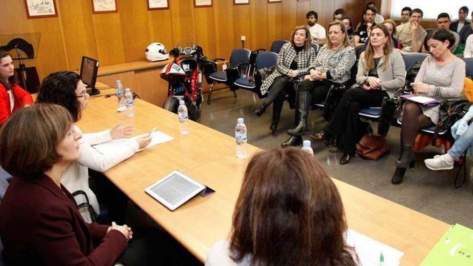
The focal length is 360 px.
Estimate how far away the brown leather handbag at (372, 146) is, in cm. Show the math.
Opposite edges: (356, 147), (389, 147)
True span ~ 32.9 cm
Span in the image = 389 - 356 = 33 px
Distance = focal length * true span / span in the image = 360 * 32.9 / 33 = 358.9 cm
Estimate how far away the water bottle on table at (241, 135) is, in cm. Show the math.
Opposite edges: (240, 117), (242, 158)
True span ~ 24.5 cm
Span in the image = sqrt((242 - 240)**2 + (158 - 117)**2) = 41 px
Distance = focal length * true span / span in the image = 360 * 24.5 / 41 = 215.1 cm
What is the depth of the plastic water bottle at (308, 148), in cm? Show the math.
Opposite edges: (309, 140), (312, 155)
True span ~ 7.8 cm
Span in the image = sqrt((312 - 309)**2 + (155 - 140)**2) = 15 px
Distance = focal length * true span / span in the image = 360 * 7.8 / 15 = 187.2 cm
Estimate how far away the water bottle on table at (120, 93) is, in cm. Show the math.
Opposite edges: (119, 79), (121, 112)
True span ~ 30.4 cm
Span in the image = sqrt((121 - 119)**2 + (112 - 79)**2) = 33 px
Distance = focal length * true span / span in the image = 360 * 30.4 / 33 = 331.6 cm
